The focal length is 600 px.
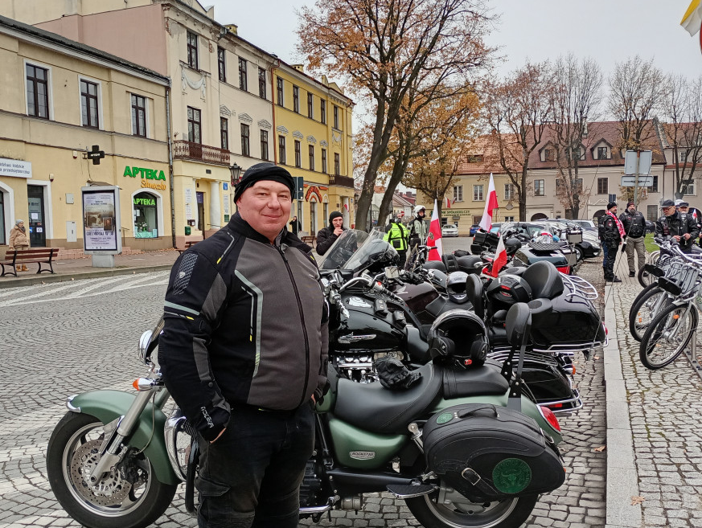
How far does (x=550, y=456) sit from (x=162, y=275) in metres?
17.8

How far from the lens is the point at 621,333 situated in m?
8.03

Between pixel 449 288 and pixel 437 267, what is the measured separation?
1.59 metres

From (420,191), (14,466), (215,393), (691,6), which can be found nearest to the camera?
(215,393)

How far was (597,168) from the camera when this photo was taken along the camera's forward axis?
68164 mm

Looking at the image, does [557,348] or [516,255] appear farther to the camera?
[516,255]

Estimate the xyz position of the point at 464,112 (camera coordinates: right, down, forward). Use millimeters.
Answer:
(5790, -7712, 30789)

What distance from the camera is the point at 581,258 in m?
17.8

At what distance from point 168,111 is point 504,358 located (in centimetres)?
3027

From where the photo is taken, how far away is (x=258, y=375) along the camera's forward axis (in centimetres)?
209

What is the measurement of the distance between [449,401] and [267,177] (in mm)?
1449

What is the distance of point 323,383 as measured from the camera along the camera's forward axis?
2381 millimetres

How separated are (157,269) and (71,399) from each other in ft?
62.8

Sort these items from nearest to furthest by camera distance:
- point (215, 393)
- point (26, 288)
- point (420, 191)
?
point (215, 393) < point (26, 288) < point (420, 191)

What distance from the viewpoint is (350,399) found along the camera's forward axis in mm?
2921

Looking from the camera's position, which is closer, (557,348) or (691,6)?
(557,348)

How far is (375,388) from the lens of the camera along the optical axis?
3011 millimetres

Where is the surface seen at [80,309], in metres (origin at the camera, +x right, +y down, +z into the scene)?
(-5.10, 0.85, 11.49)

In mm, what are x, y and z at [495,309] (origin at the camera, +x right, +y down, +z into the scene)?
(1169, 364, 4855)

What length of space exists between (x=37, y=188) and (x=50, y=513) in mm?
23454

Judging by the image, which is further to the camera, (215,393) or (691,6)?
(691,6)

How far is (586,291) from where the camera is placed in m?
5.12

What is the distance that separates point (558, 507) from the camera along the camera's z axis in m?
3.45
